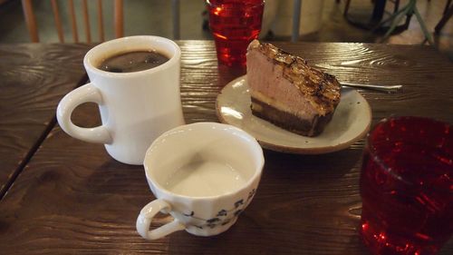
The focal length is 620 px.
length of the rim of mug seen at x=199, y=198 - 0.09 m
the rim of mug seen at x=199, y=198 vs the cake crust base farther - The cake crust base
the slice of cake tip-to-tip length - 0.10 m
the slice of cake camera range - 0.62 m
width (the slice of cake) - 0.07 m
